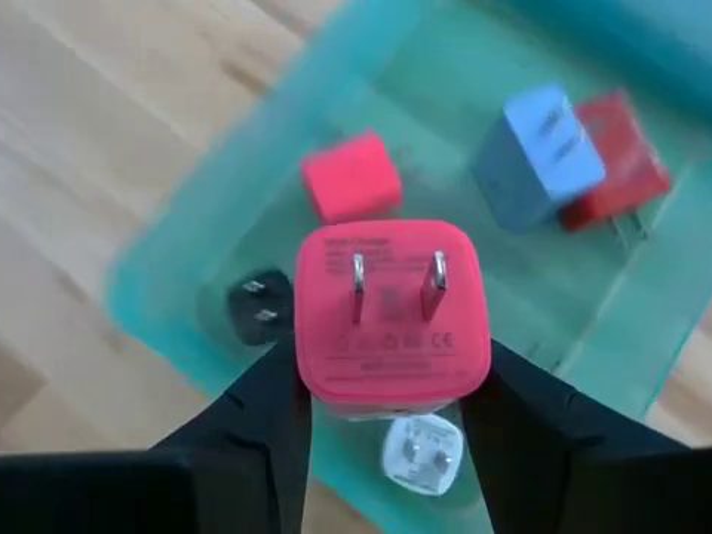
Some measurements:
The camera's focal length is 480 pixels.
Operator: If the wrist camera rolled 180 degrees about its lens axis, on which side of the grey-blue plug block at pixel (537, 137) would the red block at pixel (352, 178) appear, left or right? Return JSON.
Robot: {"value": "right"}
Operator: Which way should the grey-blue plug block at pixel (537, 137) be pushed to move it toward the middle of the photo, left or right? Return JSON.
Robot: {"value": "left"}
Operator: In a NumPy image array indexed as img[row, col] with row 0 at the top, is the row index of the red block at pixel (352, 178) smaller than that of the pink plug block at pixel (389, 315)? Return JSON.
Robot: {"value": "yes"}
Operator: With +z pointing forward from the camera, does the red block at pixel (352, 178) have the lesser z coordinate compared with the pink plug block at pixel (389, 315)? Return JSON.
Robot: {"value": "no"}
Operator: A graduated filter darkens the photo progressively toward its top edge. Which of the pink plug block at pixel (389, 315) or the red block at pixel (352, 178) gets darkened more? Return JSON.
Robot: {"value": "the red block"}
